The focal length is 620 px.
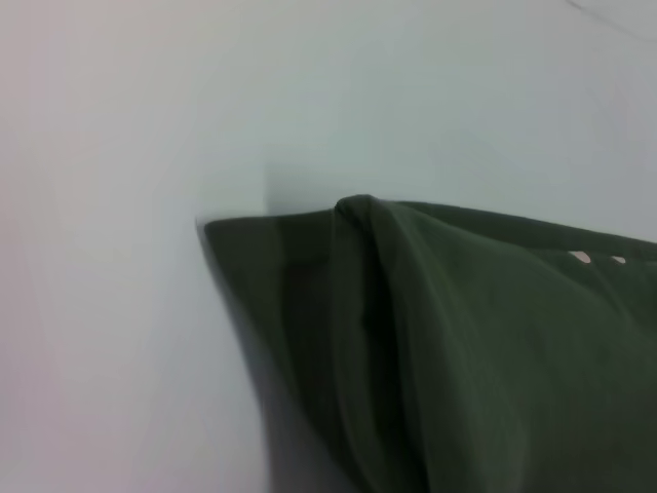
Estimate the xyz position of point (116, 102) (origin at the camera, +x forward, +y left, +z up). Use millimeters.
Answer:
(209, 68, 49)

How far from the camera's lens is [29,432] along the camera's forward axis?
0.540 ft

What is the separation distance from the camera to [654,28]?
467 millimetres

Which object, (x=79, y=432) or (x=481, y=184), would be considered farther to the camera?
(x=481, y=184)

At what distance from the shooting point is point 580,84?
0.38 m

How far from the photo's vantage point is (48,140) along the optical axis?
193mm

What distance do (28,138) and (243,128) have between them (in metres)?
0.07

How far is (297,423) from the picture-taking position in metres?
0.21

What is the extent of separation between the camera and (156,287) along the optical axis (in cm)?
19.6

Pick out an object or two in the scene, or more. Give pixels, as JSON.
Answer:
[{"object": "shirt", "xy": [461, 339]}]

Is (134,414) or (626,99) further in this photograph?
(626,99)

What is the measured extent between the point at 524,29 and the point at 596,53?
70 millimetres

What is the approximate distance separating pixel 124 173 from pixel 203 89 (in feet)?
0.16

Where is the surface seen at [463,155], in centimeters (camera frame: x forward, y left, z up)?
(30.0, -6.8, 4.5)

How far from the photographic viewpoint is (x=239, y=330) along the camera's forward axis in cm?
20.6

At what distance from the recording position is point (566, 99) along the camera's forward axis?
368mm

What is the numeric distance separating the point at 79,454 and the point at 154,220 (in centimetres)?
7.4

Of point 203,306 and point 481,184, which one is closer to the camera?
point 203,306
